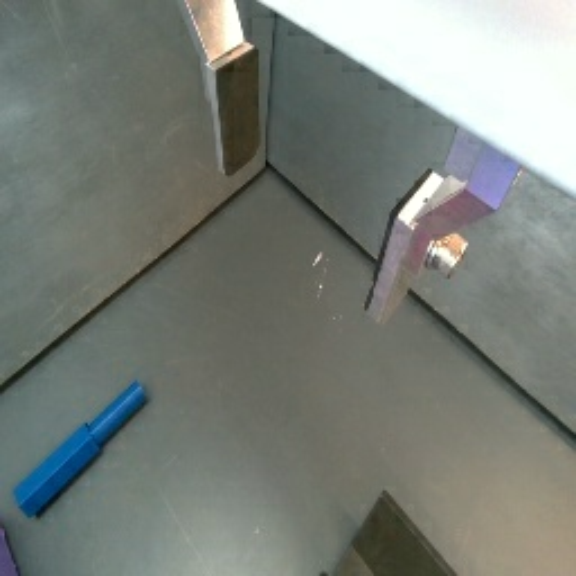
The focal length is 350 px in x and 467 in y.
[INFO] the spot at pixel 23,280 depth estimate (mm): 307
[INFO] depth to the spot at pixel 484,340 (mm): 318
[INFO] the spot at pixel 559,268 camera distance (mm): 290
[INFO] range to the spot at pixel 435,367 (mm): 319
[INFO] more distant of the spot at pixel 408,421 / the spot at pixel 428,293: spot at pixel 428,293
[INFO] depth to the spot at pixel 183,140 (mm): 377
[INFO] Euclidean distance the spot at pixel 559,268 to the spot at pixel 23,280 (mm): 458
